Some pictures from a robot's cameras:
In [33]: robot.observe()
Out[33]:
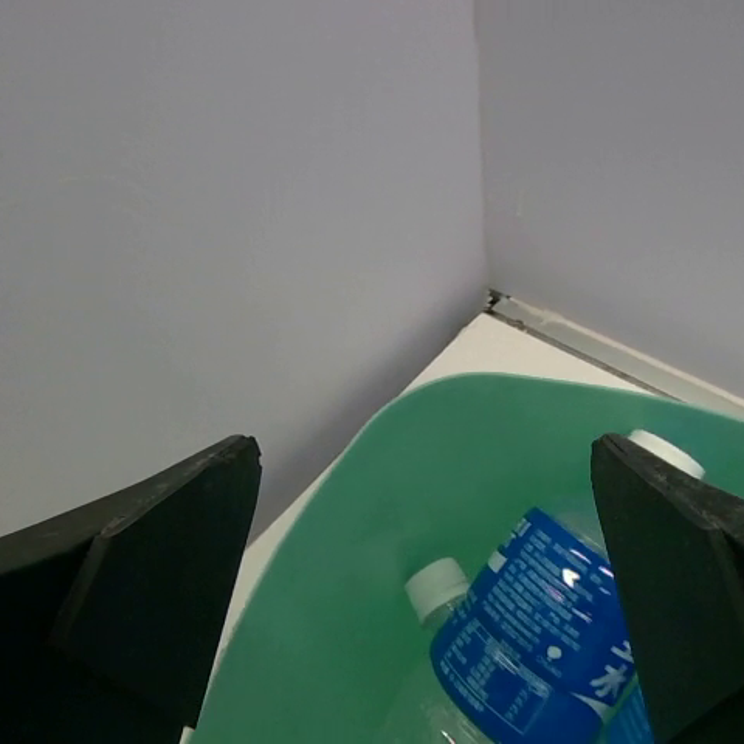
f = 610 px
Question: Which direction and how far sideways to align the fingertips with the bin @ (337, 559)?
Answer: 37 millimetres left

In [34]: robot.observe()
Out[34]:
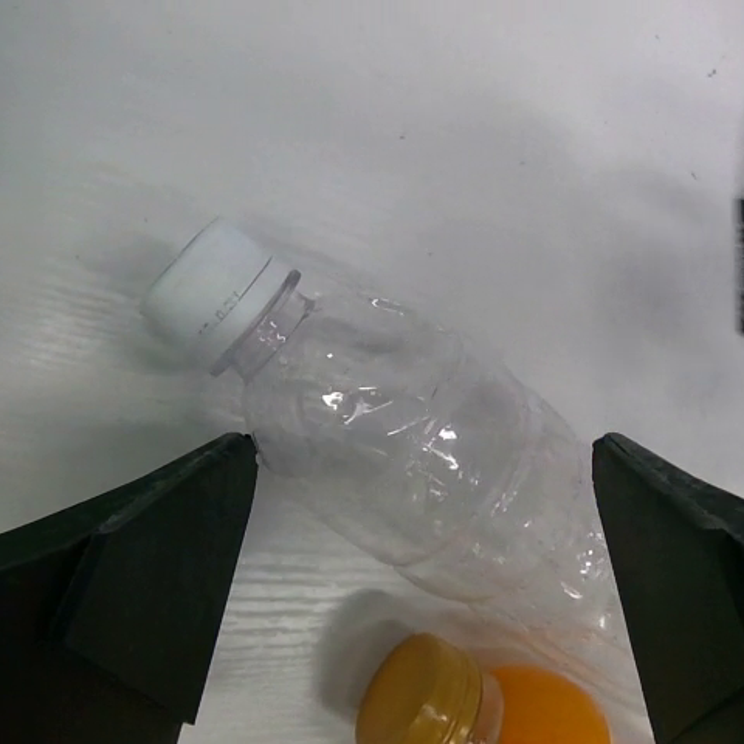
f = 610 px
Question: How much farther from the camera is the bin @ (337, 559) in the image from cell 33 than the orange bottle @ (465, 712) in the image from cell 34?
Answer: 70 millimetres

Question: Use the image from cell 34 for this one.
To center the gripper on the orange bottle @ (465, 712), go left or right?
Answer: Right

